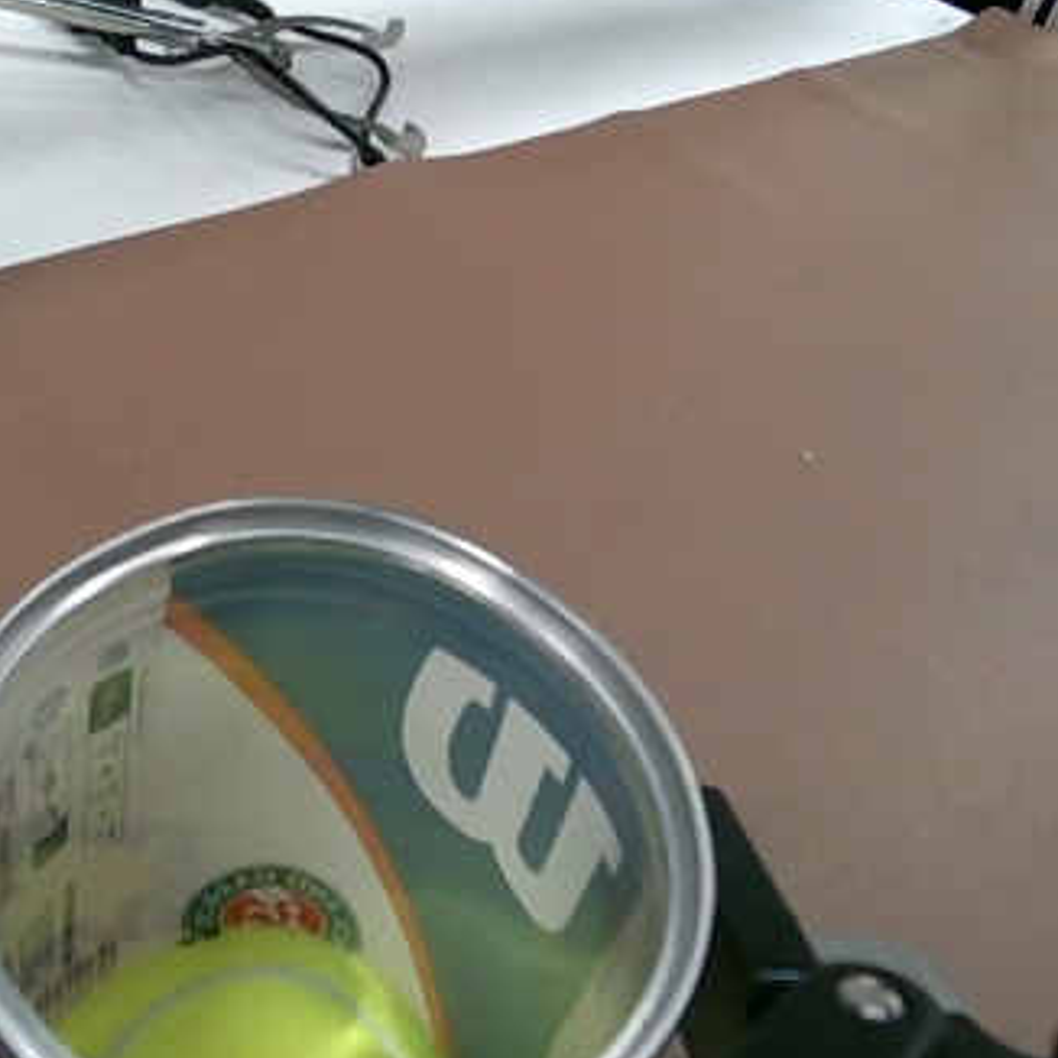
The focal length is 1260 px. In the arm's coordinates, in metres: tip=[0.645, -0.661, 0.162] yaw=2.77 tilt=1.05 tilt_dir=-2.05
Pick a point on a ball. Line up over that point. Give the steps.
Ball: at (241, 1046)
Going straight down, the gripper lands at: (272, 926)
Error right in the picture ≈ -0.003 m
Error up in the picture ≈ -0.013 m
Picture right, in the arm's axes = (cos(yaw), sin(yaw)) = (cos(2.77), sin(2.77)) = (-0.932, 0.363)
Picture up, in the arm's axes = (-sin(yaw), cos(yaw)) = (-0.363, -0.932)
Move = error right × picture right + error up × picture up = -0.003 × (-0.932, 0.363) + (-0.013) × (-0.363, -0.932) = (0.008, 0.011) m
Target = tip + move = (0.645, -0.661) + (0.008, 0.011) = (0.653, -0.650) m
Length of the move = √(0.008² + 0.011²) = 0.014 m
Lined up before the move (within 0.02 m)? 0.014 < 0.02, so yes
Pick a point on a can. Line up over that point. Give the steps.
Can: at (553, 761)
Going straight down, the gripper lands at: (272, 926)
Error right in the picture ≈ 0.029 m
Error up in the picture ≈ 0.000 m
Picture right, in the arm's axes = (cos(yaw), sin(yaw)) = (cos(2.77), sin(2.77)) = (-0.932, 0.363)
Picture up, in the arm's axes = (-sin(yaw), cos(yaw)) = (-0.363, -0.932)
Move = error right × picture right + error up × picture up = 0.029 × (-0.932, 0.363) + 0.000 × (-0.363, -0.932) = (-0.027, 0.011) m
Target = tip + move = (0.645, -0.661) + (-0.027, 0.011) = (0.618, -0.650) m
Length of the move = √((-0.027)² + 0.011²) = 0.029 m
Lined up before the move (within 0.02 m)? 0.029 ≥ 0.02, so no
